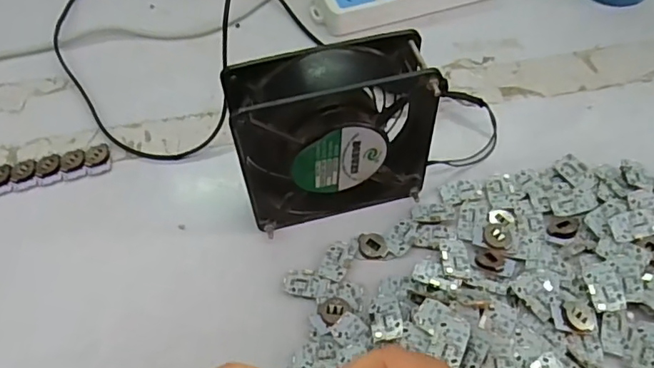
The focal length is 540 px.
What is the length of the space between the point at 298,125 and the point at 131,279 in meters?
0.156

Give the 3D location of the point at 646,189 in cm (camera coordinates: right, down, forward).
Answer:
(21.4, 0.4, 36.0)

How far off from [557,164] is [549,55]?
0.128 metres

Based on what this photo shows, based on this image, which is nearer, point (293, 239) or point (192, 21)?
point (293, 239)

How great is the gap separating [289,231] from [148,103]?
183 mm

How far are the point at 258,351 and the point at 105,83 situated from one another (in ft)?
0.929

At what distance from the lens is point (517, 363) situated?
291 mm

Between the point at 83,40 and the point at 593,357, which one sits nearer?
the point at 593,357

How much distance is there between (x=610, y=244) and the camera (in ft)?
1.131

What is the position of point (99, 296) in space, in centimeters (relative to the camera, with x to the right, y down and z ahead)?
(-14.9, 7.4, 35.1)

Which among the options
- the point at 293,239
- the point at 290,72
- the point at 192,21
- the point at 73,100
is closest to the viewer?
the point at 290,72

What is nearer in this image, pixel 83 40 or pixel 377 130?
pixel 377 130

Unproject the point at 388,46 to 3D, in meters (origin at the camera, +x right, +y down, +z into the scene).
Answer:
(0.036, -0.081, 0.317)

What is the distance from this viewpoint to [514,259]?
1.144 feet

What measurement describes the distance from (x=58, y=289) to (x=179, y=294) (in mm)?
80

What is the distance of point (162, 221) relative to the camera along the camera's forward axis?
38.4cm

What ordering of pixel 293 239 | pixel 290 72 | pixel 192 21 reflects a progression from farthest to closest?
pixel 192 21
pixel 293 239
pixel 290 72

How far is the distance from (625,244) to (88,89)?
431mm

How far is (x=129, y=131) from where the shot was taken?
1.431 feet

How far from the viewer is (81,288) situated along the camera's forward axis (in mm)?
354

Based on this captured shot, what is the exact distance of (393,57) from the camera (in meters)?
0.320

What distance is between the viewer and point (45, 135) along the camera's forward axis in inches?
17.25

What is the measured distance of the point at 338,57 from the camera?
30.9cm
